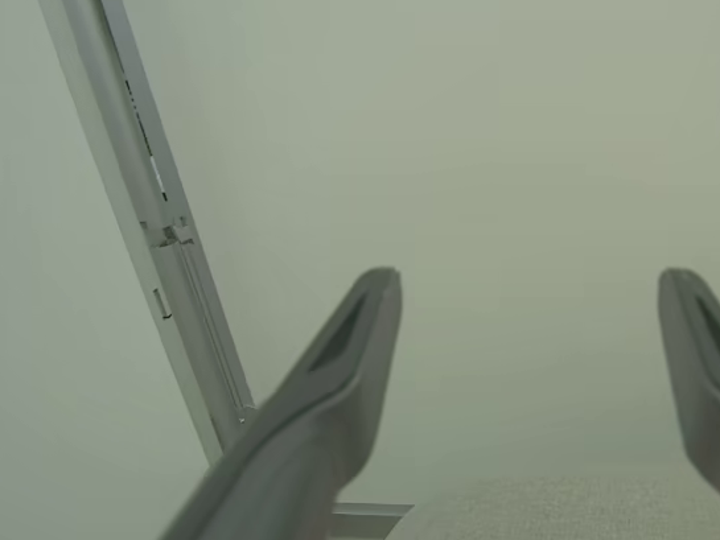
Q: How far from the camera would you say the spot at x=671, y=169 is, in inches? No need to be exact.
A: 23 inches
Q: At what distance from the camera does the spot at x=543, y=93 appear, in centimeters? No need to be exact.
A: 60 centimeters
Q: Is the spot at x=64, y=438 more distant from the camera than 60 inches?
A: No
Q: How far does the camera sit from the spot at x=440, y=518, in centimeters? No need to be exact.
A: 46 centimeters
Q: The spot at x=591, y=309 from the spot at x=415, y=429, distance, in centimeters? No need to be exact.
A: 28 centimeters
